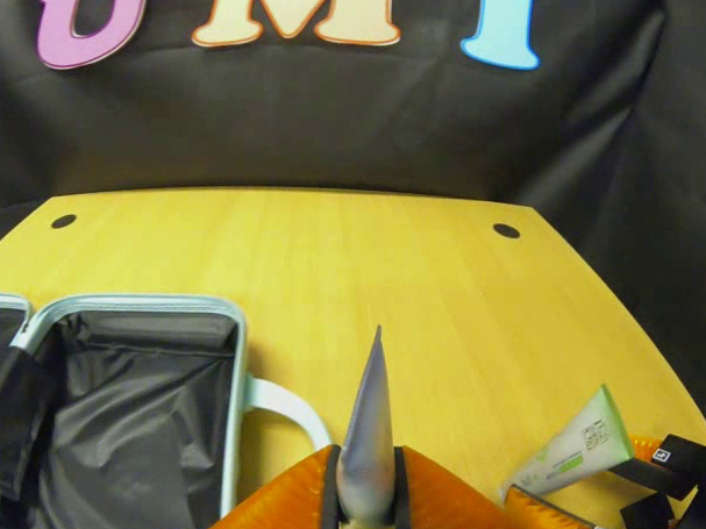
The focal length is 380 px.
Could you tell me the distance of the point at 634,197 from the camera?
651mm

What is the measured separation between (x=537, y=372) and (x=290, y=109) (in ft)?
1.938

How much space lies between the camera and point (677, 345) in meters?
0.649

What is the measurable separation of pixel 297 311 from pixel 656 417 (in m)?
0.452

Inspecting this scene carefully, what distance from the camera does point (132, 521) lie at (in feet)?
0.579

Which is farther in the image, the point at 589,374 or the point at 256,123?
the point at 256,123

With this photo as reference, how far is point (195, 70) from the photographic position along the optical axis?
1.705 ft

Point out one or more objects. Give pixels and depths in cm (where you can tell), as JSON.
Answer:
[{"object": "grey tube", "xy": [368, 435]}, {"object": "suitcase", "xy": [95, 423], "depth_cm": 24.2}]

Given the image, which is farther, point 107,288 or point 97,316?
point 107,288

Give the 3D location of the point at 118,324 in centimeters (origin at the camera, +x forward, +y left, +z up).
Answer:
(30.2, 22.6, -5.9)

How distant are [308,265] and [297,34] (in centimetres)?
44.1

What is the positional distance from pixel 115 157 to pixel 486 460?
2.647ft

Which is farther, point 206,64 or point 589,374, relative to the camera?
point 206,64

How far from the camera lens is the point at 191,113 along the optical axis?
22.56 inches

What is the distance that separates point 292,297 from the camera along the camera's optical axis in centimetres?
42.9

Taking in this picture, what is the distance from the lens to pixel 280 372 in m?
0.331

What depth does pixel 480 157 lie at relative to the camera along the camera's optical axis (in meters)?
0.677

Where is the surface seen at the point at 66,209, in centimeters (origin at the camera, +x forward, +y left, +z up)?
(58.8, 58.3, 14.6)
